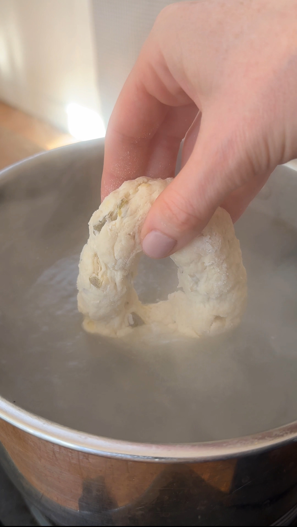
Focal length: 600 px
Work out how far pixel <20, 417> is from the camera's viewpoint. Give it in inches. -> 9.0
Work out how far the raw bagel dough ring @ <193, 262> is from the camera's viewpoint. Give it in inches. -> 11.2
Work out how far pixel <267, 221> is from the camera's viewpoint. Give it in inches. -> 15.7
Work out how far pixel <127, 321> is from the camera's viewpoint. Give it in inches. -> 12.6
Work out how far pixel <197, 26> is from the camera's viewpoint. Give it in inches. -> 9.7
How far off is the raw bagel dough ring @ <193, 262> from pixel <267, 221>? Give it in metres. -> 0.131
